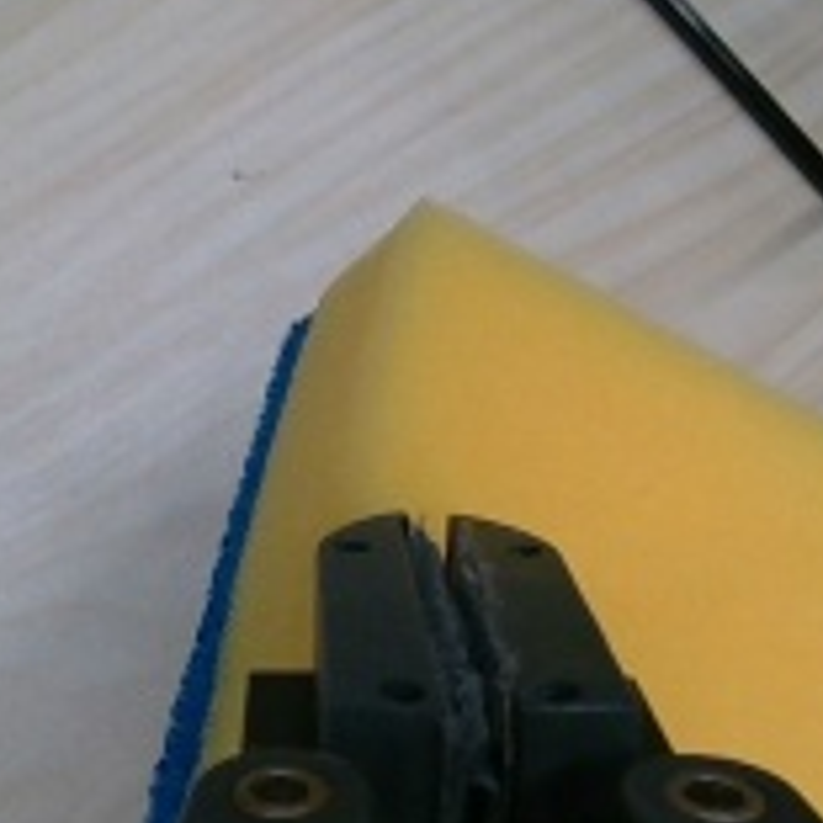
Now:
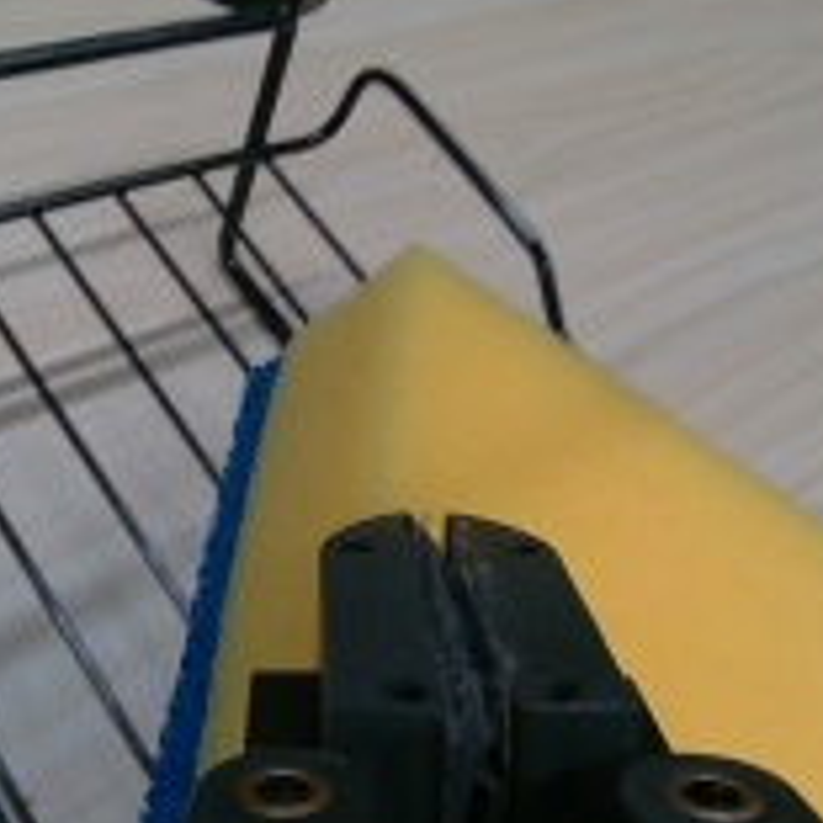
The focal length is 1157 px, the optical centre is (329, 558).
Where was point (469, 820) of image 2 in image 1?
on the gripper
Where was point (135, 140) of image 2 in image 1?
out of view
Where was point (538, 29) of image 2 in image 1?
out of view
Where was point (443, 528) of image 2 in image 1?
moved
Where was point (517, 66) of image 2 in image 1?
out of view
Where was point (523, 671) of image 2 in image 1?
on the gripper
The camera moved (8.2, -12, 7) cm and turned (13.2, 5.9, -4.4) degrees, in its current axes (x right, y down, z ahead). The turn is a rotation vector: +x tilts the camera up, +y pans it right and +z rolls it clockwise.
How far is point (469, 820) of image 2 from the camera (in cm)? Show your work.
Match in image 1: it moves with the camera, so can't triangulate
Depth by eye ≈ 8.4 cm
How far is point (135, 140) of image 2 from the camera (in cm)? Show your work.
Match in image 1: out of view, so can't triangulate
Depth by eye ≈ 28.1 cm
